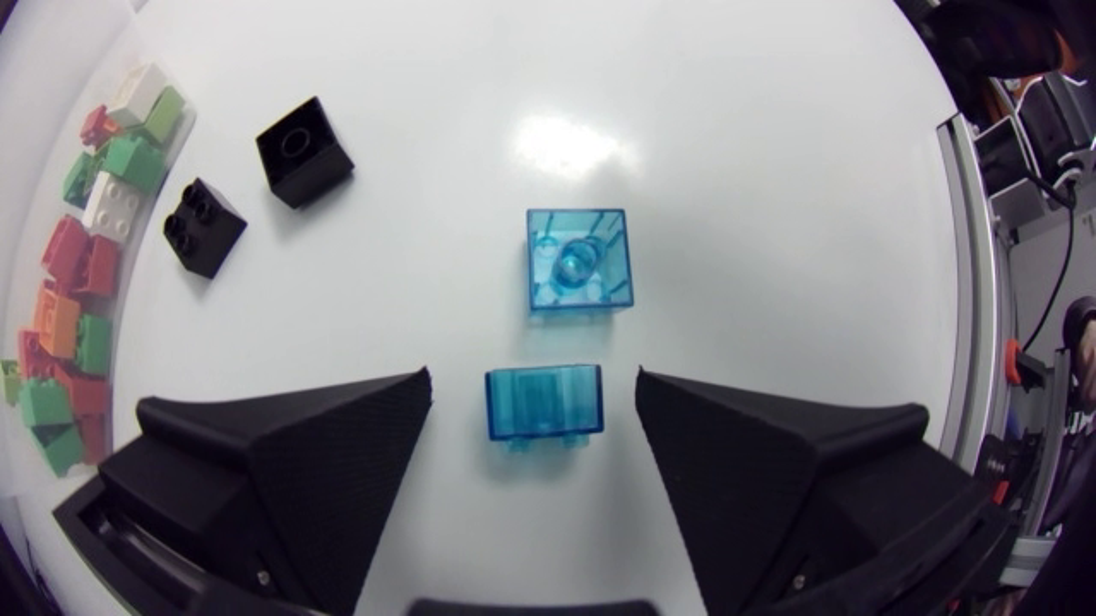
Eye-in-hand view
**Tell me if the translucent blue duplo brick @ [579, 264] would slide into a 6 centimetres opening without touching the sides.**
yes

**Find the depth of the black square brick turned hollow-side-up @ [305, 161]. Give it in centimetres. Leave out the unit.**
11.9

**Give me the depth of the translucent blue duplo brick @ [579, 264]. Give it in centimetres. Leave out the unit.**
11.9

